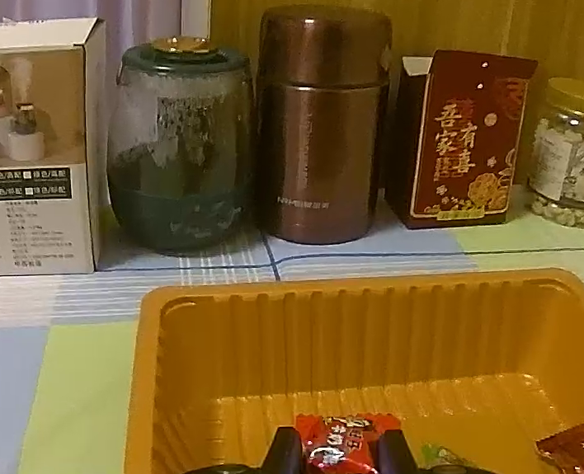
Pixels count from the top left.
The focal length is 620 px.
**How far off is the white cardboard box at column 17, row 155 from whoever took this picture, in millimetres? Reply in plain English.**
From the viewpoint of this photo, the white cardboard box at column 17, row 155 is 419 millimetres away.

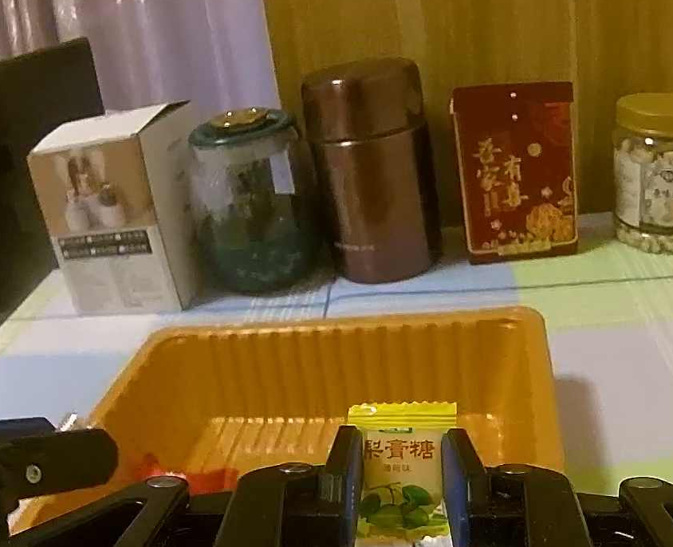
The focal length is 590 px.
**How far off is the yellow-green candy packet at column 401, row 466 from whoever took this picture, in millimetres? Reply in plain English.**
From the viewpoint of this photo, the yellow-green candy packet at column 401, row 466 is 129 millimetres away.

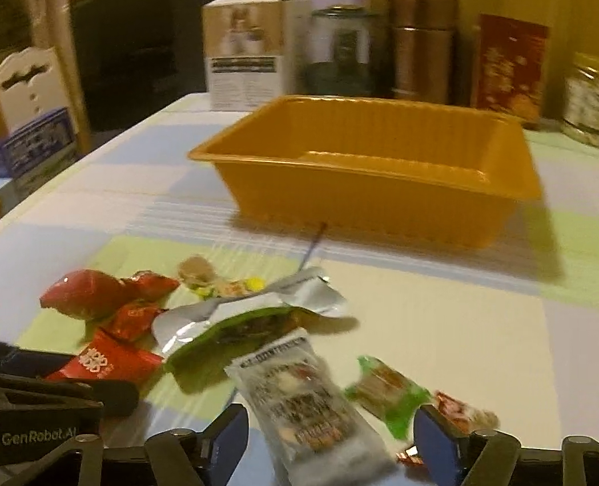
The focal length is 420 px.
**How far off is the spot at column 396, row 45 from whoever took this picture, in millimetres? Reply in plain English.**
From the viewpoint of this photo, the spot at column 396, row 45 is 577 millimetres away.

